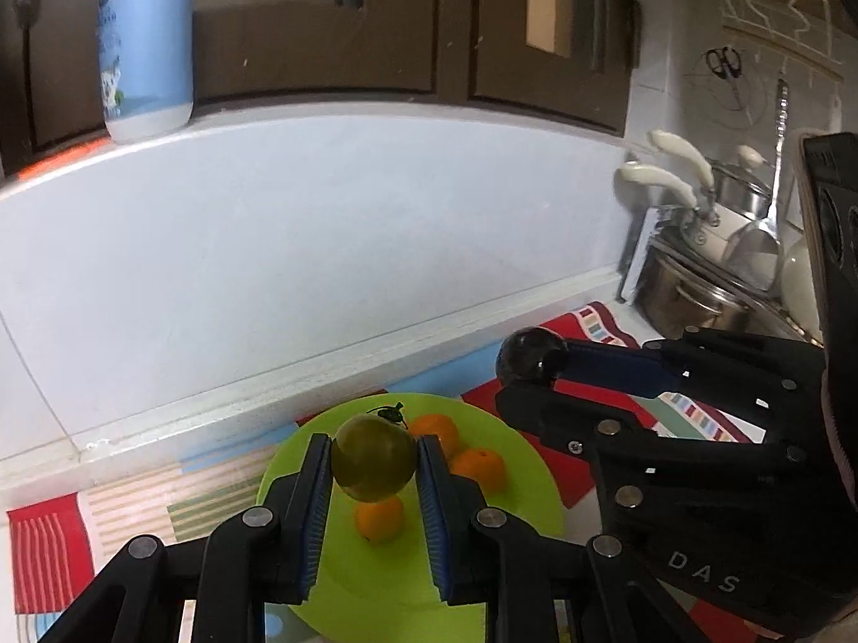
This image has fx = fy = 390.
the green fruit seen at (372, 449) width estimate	2.6 cm
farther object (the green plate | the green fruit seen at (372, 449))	The green plate
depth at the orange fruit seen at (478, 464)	25.6 cm
